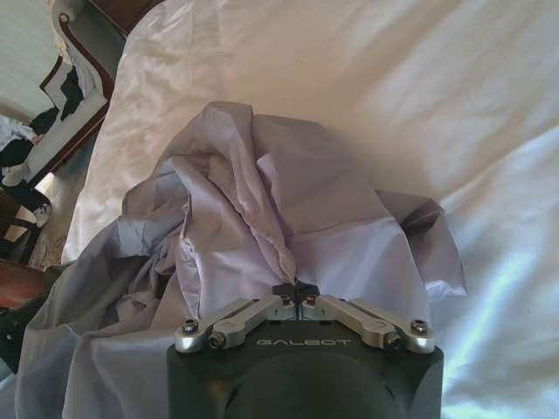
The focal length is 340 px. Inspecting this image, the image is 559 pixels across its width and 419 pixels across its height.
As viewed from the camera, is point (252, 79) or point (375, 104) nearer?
point (375, 104)

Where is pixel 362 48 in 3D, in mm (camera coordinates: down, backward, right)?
(-199, -414, 106)

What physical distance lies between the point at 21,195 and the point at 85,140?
2.811 ft

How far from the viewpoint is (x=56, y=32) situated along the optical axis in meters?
2.451

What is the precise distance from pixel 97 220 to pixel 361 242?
0.594m

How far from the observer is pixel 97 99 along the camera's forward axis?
9.303ft

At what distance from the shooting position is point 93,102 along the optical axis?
2.856 metres

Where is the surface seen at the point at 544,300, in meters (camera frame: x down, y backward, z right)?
(0.053, -0.200, 0.159)

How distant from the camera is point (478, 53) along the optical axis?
30.0 cm

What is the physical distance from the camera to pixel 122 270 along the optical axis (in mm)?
410

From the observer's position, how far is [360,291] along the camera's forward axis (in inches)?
9.12

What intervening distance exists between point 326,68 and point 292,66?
72 mm

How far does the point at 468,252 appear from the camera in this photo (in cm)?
23.7

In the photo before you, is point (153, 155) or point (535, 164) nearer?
point (535, 164)

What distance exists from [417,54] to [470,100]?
0.309ft

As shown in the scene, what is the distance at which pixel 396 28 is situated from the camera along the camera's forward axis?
0.390 metres

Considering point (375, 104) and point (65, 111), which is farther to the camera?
point (65, 111)
